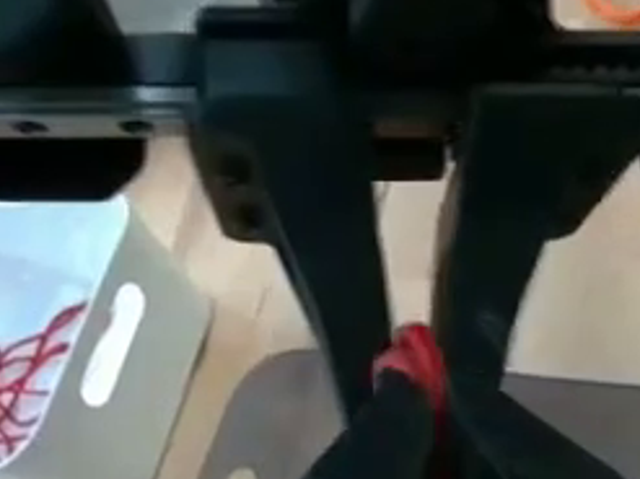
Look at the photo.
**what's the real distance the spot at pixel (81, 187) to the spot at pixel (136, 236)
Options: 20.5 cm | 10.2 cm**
20.5 cm

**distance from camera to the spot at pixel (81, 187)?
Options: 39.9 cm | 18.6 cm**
18.6 cm

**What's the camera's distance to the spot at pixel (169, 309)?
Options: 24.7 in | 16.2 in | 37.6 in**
16.2 in

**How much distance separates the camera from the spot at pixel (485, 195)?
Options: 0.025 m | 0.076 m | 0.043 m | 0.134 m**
0.134 m

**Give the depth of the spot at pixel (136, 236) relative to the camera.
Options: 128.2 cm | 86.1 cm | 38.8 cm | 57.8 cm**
38.8 cm

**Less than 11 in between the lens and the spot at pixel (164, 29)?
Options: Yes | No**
No

